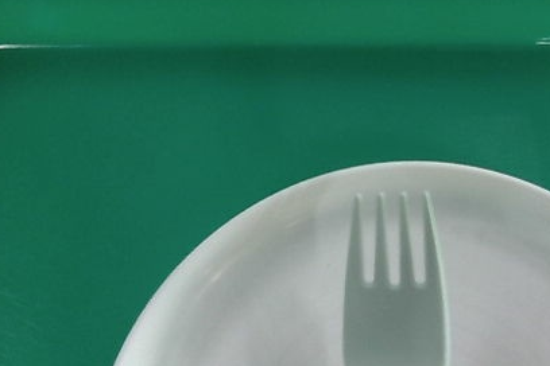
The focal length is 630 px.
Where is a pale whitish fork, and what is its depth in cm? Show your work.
Pixel: (396, 323)
Endpoints: (344, 324), (448, 324)
Size in pixels = 448 - 344 = 104 px
True size ~ 2.7 cm
Depth = focal length * true size / size in pixels = 630 * 2.7 / 104 = 16.4 cm
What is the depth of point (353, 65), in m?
0.21
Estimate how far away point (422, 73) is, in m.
0.21
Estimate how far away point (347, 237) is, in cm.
19.7
